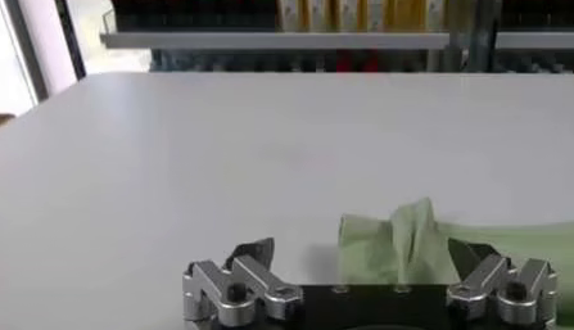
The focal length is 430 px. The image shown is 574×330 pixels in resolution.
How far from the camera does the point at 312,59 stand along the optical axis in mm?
1324

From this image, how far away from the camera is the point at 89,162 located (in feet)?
1.307

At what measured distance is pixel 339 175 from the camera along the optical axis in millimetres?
358

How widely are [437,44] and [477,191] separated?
2.642 ft

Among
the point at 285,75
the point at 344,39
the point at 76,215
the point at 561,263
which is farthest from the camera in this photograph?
the point at 344,39

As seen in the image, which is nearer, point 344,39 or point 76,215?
point 76,215

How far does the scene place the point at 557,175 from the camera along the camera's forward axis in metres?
0.335

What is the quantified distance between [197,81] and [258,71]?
0.767 m

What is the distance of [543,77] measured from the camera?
1.709 feet

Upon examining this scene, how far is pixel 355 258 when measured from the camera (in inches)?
10.27

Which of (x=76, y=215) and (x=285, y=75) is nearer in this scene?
(x=76, y=215)

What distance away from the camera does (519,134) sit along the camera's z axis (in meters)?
0.399

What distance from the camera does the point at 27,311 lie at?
258mm

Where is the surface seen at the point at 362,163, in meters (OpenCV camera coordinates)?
(0.068, -0.001, 0.370)

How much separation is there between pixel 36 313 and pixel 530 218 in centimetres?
32.2

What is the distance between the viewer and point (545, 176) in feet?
1.099

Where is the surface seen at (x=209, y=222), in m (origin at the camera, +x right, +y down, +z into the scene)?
(-0.054, 0.041, 0.315)

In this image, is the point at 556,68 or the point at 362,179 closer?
the point at 362,179

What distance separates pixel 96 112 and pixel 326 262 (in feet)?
1.126

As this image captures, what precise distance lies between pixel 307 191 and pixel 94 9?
5.629 feet

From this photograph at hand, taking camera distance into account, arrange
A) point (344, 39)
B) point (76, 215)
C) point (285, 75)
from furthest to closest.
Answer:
1. point (344, 39)
2. point (285, 75)
3. point (76, 215)

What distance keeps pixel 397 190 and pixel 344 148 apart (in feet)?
0.264

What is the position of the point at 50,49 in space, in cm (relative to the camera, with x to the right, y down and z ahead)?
(-100.7, -50.0, 192.0)
